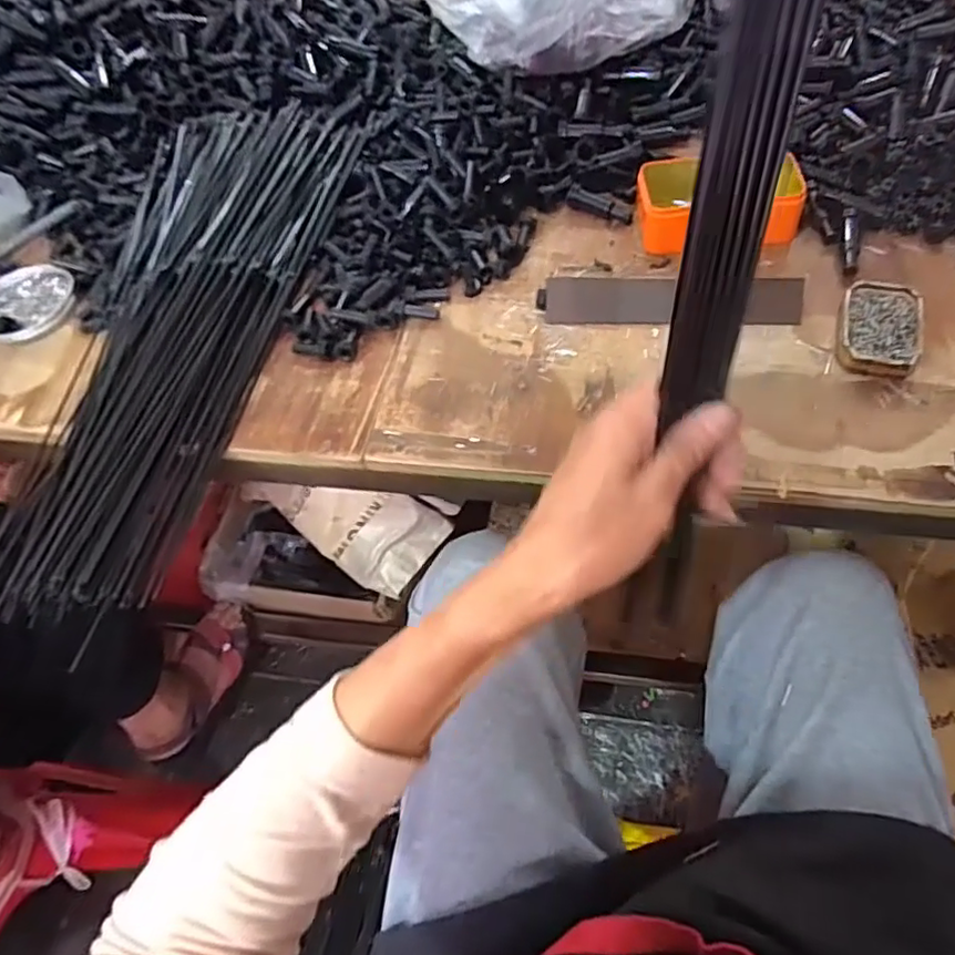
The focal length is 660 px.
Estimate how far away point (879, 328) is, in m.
0.528
